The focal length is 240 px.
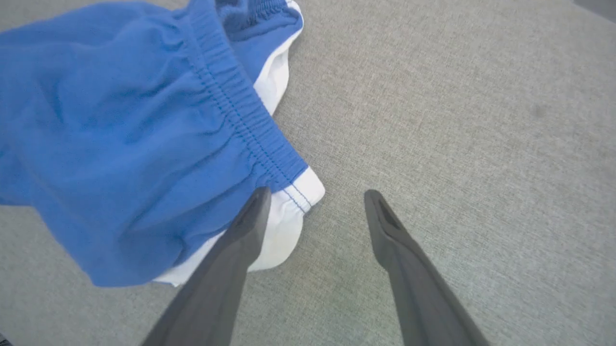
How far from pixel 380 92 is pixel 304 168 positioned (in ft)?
0.27

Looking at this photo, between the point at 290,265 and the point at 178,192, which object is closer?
the point at 178,192

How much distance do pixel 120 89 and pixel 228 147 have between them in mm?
48

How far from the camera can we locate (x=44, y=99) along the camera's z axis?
9.0cm

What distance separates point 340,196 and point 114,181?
0.11 m

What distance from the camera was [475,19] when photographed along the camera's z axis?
0.594ft

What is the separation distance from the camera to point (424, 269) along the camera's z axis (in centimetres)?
6.8

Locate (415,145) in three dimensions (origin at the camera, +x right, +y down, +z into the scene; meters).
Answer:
(0.067, -0.017, 0.150)

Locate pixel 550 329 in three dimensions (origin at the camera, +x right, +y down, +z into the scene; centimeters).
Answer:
(13.4, 8.8, 12.5)

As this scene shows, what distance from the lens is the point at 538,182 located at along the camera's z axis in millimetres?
144

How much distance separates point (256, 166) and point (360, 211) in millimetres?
67

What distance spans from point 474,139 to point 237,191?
14.8 cm

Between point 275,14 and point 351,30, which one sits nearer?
point 275,14

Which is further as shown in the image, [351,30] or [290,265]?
[351,30]

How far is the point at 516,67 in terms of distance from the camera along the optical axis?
16.8 cm

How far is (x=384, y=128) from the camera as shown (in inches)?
6.03

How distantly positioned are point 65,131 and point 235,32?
0.323ft

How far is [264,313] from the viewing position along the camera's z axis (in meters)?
0.13

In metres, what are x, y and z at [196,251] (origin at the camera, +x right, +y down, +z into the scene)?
(-0.057, 0.040, 0.118)

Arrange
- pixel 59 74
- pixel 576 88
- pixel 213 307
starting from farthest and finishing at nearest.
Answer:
pixel 576 88, pixel 59 74, pixel 213 307

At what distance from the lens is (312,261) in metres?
0.14

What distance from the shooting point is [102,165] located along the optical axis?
0.301 ft

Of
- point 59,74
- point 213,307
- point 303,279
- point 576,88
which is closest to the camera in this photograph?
point 213,307
